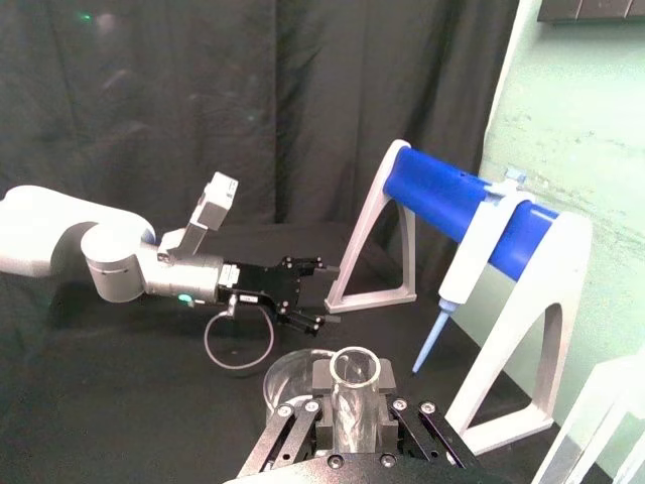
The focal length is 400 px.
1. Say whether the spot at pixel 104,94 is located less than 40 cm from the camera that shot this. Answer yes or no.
no
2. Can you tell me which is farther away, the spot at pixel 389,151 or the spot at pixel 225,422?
spot at pixel 389,151
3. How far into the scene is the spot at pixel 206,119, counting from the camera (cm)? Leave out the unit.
79.5
